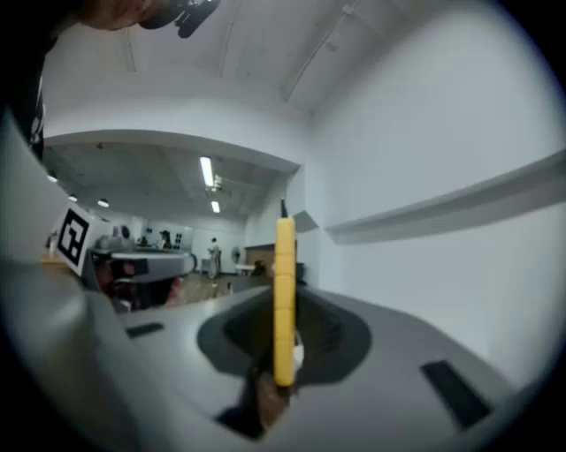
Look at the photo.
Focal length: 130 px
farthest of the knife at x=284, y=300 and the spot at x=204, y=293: The spot at x=204, y=293.
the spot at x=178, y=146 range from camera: 0.98 metres.
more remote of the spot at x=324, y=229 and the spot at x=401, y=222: The spot at x=324, y=229.
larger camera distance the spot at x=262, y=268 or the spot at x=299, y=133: The spot at x=262, y=268.
